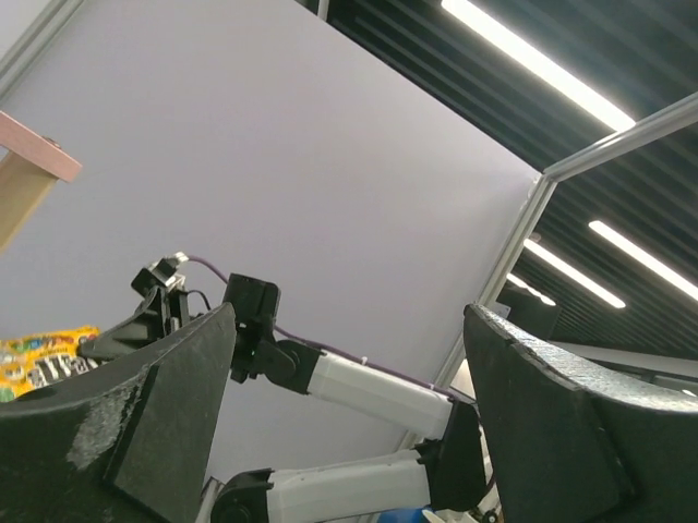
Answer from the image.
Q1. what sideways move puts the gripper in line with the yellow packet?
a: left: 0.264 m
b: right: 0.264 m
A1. a

